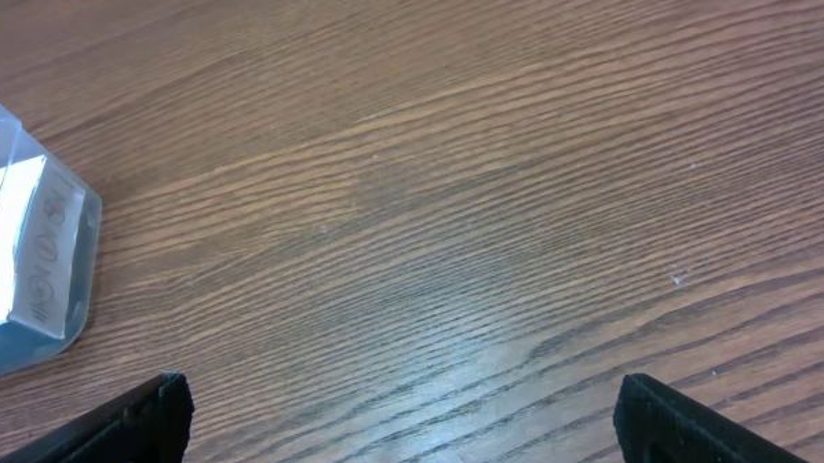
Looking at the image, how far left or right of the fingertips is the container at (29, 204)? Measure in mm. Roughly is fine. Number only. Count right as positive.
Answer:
-192
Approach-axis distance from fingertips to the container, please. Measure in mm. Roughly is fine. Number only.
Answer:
143
